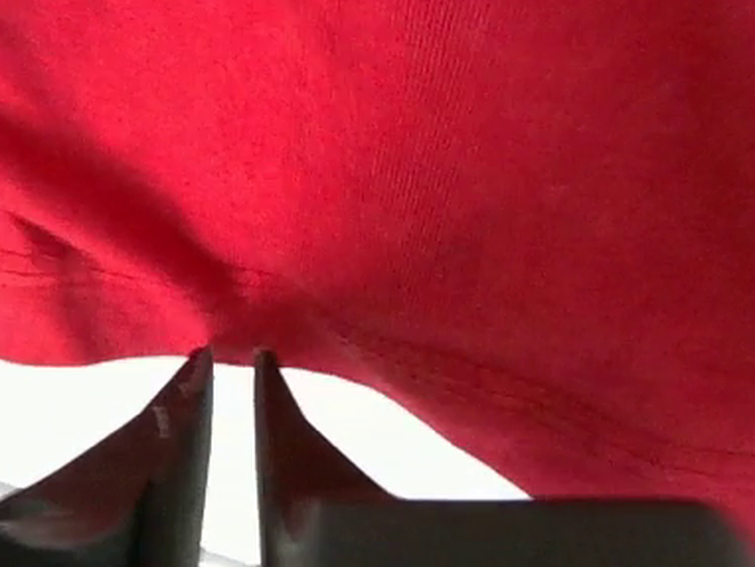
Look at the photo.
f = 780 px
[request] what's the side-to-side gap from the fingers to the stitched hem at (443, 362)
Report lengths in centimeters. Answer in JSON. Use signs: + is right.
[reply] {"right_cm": 3.9}
